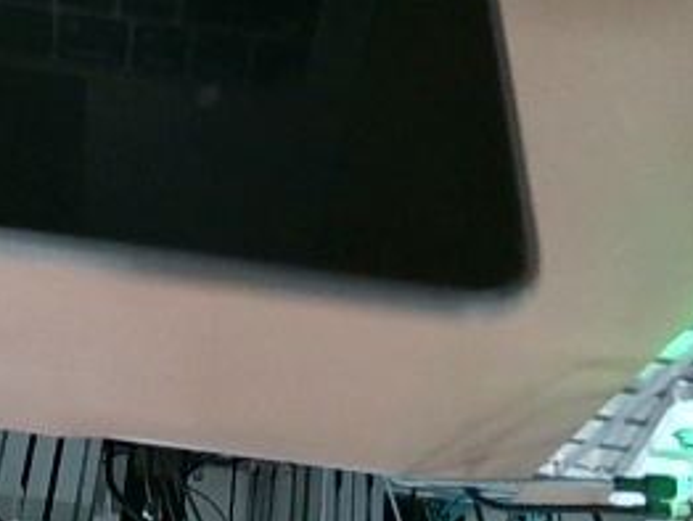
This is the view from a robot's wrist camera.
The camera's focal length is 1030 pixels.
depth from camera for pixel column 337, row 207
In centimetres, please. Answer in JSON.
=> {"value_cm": 30.0}
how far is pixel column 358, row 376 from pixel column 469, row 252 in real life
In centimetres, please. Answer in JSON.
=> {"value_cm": 33.0}
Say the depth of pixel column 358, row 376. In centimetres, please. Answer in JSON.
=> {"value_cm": 61.4}
